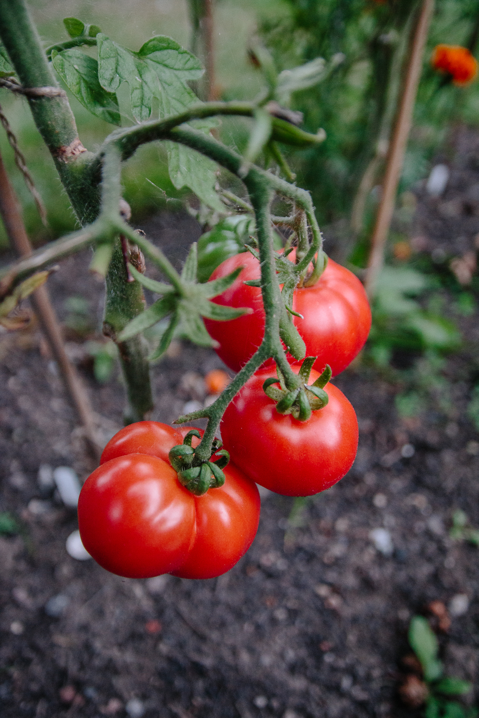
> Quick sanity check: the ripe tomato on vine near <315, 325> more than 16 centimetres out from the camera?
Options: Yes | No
Yes
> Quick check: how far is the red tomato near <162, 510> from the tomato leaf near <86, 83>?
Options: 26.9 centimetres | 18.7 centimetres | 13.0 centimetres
18.7 centimetres
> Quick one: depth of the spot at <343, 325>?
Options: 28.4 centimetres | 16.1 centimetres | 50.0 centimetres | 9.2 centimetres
28.4 centimetres
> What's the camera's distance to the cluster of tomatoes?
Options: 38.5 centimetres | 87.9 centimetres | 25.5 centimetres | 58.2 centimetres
25.5 centimetres
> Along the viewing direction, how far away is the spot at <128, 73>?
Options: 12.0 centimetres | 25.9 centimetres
25.9 centimetres
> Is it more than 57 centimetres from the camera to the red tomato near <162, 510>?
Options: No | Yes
No
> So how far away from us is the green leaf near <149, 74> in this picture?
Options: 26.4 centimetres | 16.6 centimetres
26.4 centimetres
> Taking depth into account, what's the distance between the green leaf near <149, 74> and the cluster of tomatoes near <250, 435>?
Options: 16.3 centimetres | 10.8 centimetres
16.3 centimetres
